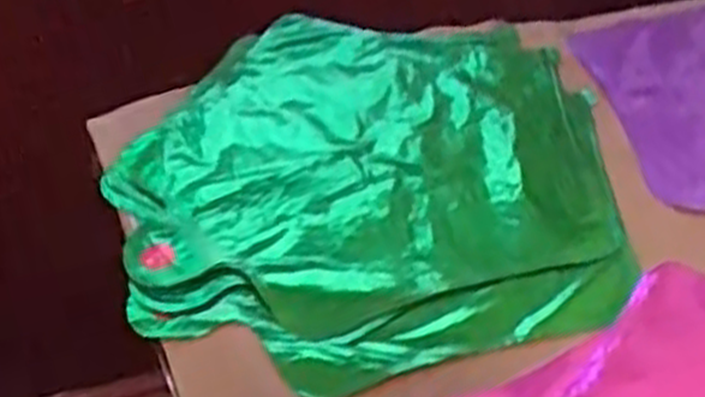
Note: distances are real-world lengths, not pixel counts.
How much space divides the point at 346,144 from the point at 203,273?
0.122 m

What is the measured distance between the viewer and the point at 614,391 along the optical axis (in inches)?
15.57

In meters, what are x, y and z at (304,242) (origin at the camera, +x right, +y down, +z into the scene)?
(-0.022, 0.020, 0.443)

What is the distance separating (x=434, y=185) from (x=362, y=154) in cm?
4.3

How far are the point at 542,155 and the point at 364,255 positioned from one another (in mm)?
131

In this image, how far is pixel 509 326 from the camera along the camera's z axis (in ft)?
1.372

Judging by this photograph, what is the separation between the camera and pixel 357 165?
1.623 feet

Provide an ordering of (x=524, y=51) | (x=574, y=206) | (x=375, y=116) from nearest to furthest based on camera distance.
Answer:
(x=574, y=206), (x=375, y=116), (x=524, y=51)

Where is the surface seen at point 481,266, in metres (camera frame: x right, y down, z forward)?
(0.059, 0.031, 0.439)

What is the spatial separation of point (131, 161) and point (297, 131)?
0.283 feet

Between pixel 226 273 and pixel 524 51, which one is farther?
pixel 524 51

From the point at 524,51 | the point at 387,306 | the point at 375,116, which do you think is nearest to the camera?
the point at 387,306

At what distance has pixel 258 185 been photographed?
0.478 metres

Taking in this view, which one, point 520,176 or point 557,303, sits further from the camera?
point 520,176

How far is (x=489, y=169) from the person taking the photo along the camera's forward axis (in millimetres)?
498

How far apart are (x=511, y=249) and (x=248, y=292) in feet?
0.404

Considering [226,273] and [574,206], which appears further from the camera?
[574,206]

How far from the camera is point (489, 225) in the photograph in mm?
462

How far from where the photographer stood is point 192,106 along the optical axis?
52.3cm

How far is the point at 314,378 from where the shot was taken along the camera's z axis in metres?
0.391

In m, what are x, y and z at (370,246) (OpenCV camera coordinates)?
(0.008, 0.022, 0.448)

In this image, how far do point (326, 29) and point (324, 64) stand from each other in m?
0.033

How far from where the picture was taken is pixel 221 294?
422mm
